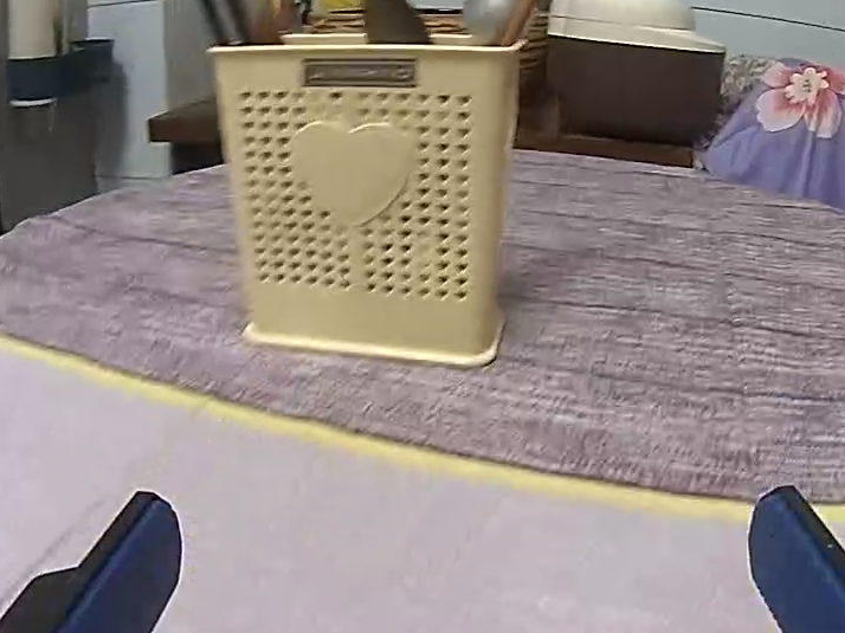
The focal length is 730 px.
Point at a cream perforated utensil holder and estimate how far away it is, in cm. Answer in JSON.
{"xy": [372, 244], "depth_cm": 34.2}
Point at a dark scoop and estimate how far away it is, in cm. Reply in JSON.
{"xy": [395, 13], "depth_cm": 33.8}
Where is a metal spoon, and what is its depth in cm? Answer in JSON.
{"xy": [494, 11], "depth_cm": 33.9}
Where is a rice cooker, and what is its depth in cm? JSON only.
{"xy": [630, 60], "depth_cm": 83.3}
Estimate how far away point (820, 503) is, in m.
0.26
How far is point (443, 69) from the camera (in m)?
0.30
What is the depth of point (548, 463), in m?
0.29
